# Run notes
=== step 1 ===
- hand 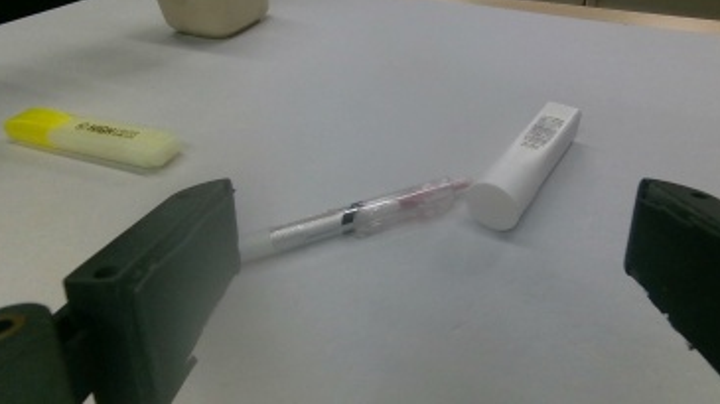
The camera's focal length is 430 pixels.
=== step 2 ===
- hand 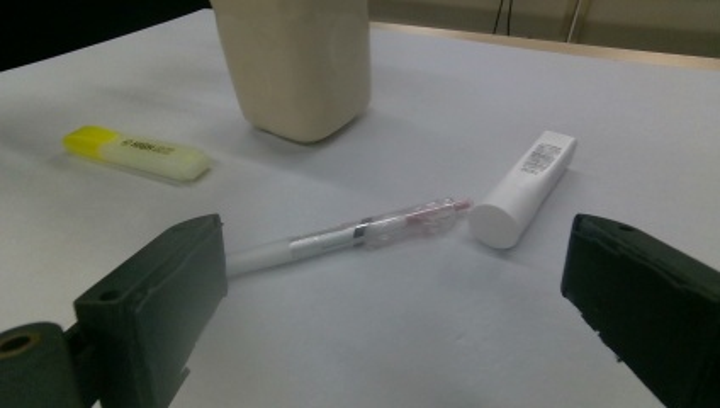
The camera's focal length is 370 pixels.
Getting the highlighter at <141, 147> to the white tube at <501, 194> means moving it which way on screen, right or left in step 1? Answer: right
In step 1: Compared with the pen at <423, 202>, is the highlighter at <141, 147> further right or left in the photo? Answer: left
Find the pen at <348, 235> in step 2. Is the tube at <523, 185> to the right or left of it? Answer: right
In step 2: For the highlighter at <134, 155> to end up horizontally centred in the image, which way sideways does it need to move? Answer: right
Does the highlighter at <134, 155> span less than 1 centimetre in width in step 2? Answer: no
